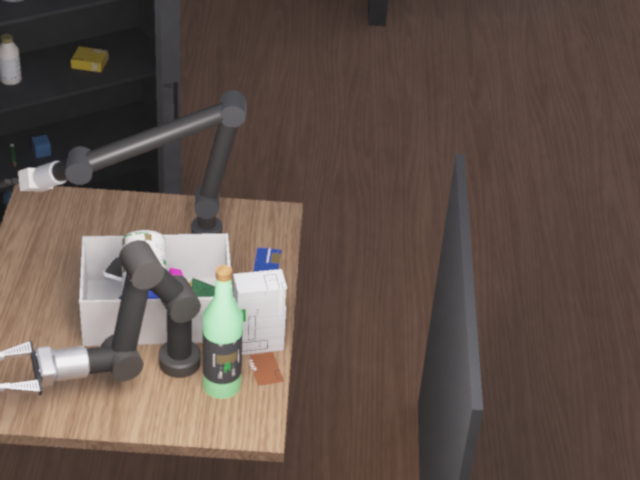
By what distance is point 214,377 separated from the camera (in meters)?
2.62

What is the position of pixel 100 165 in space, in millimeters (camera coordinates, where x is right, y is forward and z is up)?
(-443, 2749, 150)

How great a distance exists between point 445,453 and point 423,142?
71.04 inches

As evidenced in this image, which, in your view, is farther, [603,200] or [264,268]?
[603,200]

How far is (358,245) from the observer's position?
4048 mm

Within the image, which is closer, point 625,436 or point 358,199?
point 625,436

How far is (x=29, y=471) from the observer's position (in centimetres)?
332.1

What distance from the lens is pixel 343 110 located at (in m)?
4.58

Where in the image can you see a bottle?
[222,339]

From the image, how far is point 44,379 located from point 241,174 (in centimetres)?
183.8

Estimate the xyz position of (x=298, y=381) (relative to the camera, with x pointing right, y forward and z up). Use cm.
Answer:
(-5.7, 360.6, -37.5)

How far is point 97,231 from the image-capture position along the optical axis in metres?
3.02

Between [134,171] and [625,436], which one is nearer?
[625,436]

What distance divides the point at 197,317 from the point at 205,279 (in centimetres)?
20.2

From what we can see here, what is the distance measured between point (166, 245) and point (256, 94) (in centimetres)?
184.7

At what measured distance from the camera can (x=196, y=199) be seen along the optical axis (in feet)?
9.68

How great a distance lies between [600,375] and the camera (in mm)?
3689

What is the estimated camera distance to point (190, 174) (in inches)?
167.91
